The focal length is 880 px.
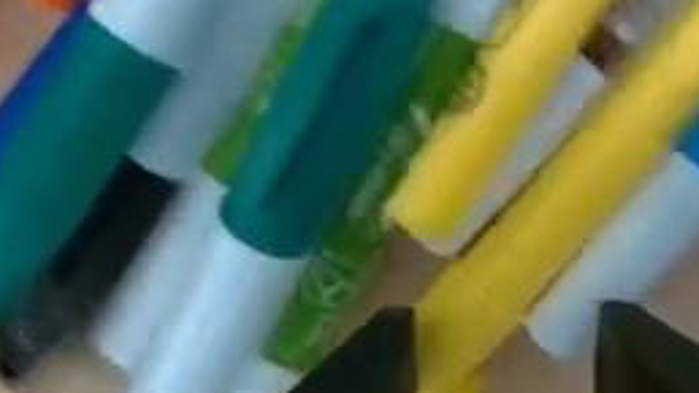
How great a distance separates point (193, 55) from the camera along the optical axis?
0.340 feet

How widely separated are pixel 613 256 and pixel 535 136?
17 millimetres

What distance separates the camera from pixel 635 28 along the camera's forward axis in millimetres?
102

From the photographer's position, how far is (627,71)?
10.1 centimetres

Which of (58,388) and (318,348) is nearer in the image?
(318,348)

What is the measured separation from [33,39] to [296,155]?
0.164ft

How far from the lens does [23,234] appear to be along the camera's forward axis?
107 millimetres

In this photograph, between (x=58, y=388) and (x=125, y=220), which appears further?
(x=58, y=388)

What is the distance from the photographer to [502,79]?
10.1 centimetres

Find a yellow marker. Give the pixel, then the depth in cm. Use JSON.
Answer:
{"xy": [459, 342], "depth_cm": 10.7}

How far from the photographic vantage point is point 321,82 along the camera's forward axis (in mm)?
100

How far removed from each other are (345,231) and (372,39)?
2.4 cm

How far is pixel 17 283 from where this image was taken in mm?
109

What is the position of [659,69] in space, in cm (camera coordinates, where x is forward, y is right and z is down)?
(9.9, 3.6, -1.5)

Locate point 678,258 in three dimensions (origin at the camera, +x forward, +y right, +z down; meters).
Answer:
(0.106, 0.041, 0.008)

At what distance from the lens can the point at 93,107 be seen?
0.102 metres

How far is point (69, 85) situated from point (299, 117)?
0.087 ft
